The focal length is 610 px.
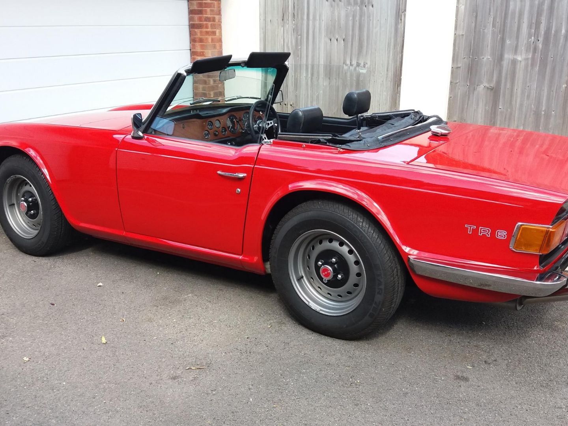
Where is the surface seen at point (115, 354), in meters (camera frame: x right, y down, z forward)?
(-0.93, 0.78, 3.37)

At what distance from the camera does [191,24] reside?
8545 millimetres

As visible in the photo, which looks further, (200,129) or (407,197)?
(200,129)

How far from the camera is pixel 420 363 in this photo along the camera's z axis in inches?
128

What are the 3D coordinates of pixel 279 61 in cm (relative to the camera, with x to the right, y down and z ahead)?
(-3, -107, 431)

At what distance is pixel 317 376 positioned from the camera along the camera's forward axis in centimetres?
314

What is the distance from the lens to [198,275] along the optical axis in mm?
4409

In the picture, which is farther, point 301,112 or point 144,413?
point 301,112

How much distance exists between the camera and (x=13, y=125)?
4.61 m

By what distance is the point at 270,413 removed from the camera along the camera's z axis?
2.85m

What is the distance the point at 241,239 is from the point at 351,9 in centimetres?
480

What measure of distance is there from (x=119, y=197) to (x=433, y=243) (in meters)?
2.15

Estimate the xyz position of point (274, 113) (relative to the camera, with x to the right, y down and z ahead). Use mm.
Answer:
(-67, -699, 4235)

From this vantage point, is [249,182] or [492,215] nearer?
[492,215]

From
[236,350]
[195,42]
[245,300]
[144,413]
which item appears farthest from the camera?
[195,42]

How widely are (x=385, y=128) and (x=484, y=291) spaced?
1309mm

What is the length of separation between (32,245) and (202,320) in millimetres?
1752

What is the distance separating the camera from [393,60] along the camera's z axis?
24.1ft

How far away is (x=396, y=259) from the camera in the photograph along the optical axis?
3.22m

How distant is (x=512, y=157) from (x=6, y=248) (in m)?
3.92

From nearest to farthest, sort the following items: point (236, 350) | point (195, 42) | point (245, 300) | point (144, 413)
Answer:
point (144, 413), point (236, 350), point (245, 300), point (195, 42)

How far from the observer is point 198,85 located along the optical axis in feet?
13.1

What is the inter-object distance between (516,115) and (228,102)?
4011 millimetres
